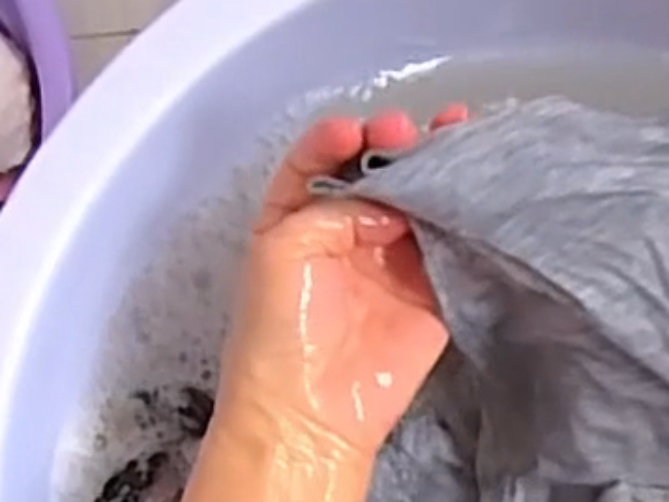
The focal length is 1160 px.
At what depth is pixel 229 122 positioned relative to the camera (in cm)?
43.7

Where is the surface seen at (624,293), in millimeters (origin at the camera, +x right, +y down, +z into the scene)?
(82, 13, 344)

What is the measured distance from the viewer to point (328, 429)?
363 mm

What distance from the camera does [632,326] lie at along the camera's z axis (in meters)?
0.348

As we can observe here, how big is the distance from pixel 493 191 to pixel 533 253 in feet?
0.070

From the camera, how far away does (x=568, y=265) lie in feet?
1.140

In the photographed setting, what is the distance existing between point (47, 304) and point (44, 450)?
0.185ft

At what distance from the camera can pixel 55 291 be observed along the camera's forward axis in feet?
1.307

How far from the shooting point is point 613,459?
0.387 meters

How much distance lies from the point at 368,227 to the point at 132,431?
0.428 ft

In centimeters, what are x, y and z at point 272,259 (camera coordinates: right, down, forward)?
(-2.0, 0.3, 36.9)

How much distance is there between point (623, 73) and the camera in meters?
0.482

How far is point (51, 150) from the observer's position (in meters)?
0.399

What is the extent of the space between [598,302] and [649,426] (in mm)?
58

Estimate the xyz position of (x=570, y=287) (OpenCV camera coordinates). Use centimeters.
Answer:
(6.7, 1.1, 34.6)

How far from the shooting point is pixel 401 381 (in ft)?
1.240
